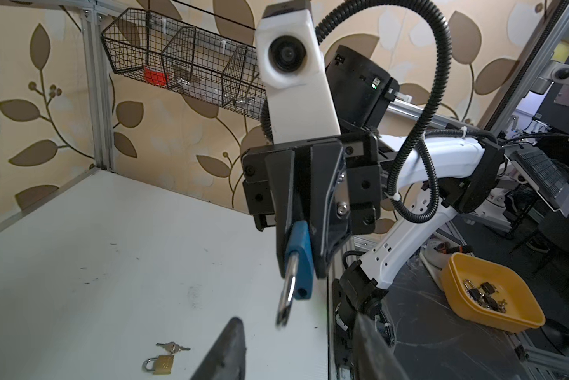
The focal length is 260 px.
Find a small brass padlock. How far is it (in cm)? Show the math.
Location: (163, 361)
Edge pixels: (142, 364), (172, 364)
Span in pixels = 172 - 142 = 30 px
Real span ≈ 4.6 cm
Depth = focal length · real span / span in pixels = 260 · 4.6 / 30 = 39.9 cm
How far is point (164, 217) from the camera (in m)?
0.69
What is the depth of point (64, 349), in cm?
40.7
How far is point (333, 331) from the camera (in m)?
0.56
